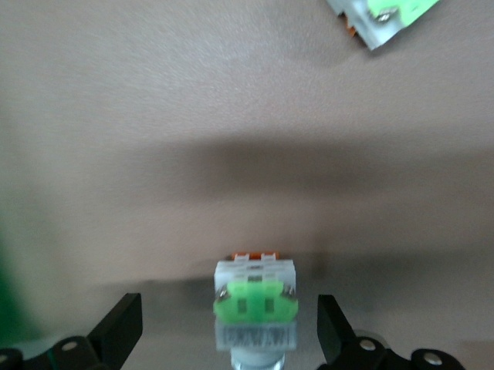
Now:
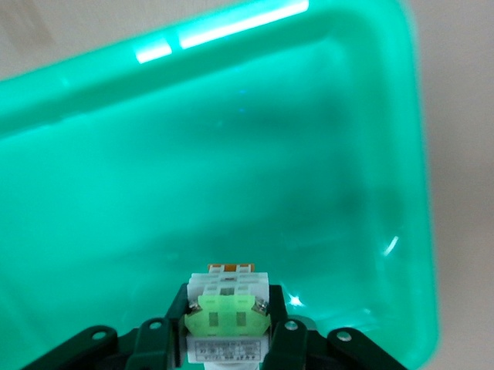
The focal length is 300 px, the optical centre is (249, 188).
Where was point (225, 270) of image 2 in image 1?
moved
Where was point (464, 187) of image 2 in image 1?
[46, 187]
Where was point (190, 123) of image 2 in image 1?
out of view
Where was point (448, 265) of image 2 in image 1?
[66, 300]
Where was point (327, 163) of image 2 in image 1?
out of view
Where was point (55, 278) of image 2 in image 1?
out of view
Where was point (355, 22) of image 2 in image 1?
out of view
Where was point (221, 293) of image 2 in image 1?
moved
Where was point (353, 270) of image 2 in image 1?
out of view
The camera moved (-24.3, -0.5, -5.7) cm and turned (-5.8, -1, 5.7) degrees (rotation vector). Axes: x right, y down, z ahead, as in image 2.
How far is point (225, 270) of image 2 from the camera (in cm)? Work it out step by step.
Match in image 1: it moved, so can't triangulate
Estimated depth: about 15.2 cm
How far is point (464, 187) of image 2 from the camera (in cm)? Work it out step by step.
Match in image 1: (46, 187)
Lens distortion: small
With the camera's turn undone = (46, 187) rotated by (5.8, 1, -5.7) degrees = (53, 177)
Disparity in x = 53 - 464 = -411 px
Pixels from centre = 53 - 249 = -196 px
Depth = (focal length * move right - pixels from centre * move ahead) / disparity = (300 * (-24.3) - (-196) * (-5.7)) / (-411) = (-7290 - 1117.2) / (-411) = -8407.2 / (-411) = 20.5 cm
